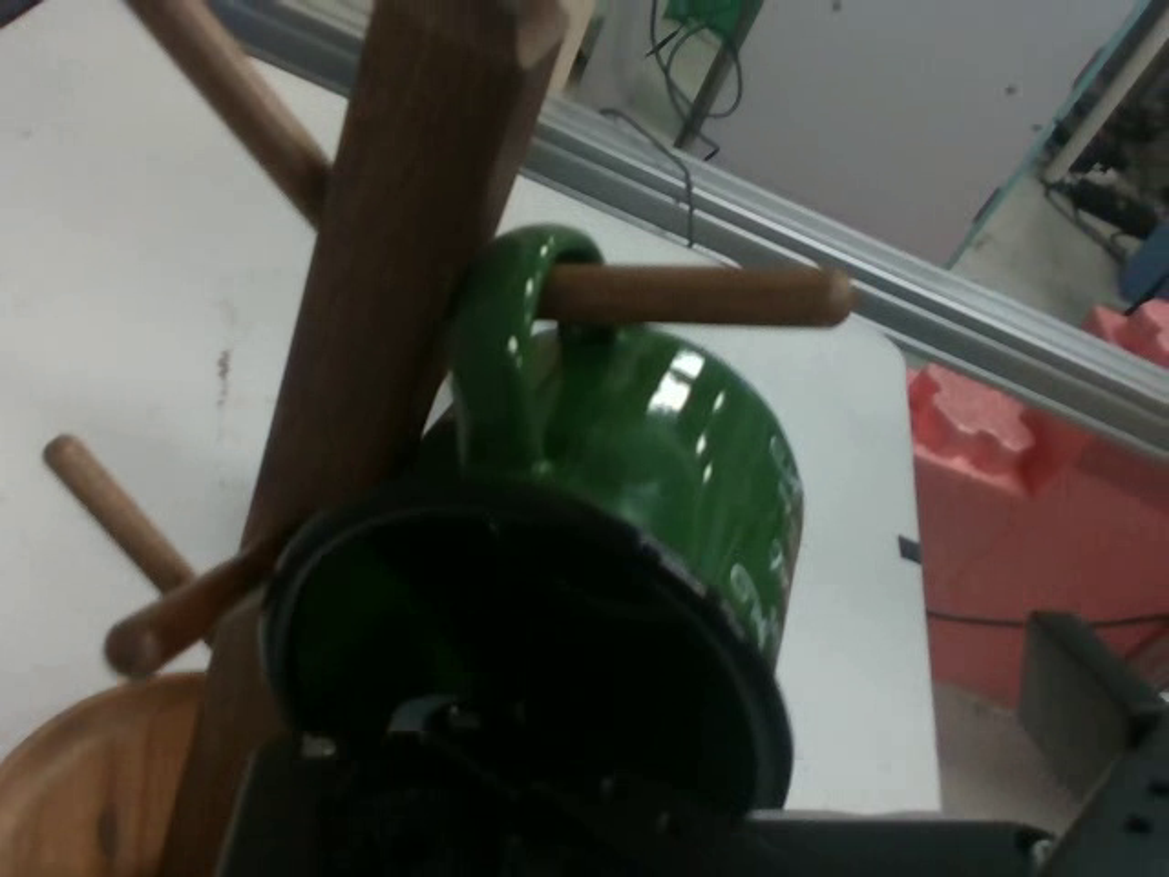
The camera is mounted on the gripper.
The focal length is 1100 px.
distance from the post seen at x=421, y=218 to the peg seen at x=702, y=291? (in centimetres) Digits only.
4.5
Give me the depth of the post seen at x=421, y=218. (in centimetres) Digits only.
17.0
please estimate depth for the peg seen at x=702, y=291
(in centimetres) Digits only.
16.6
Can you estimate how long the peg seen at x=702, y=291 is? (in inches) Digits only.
1.9
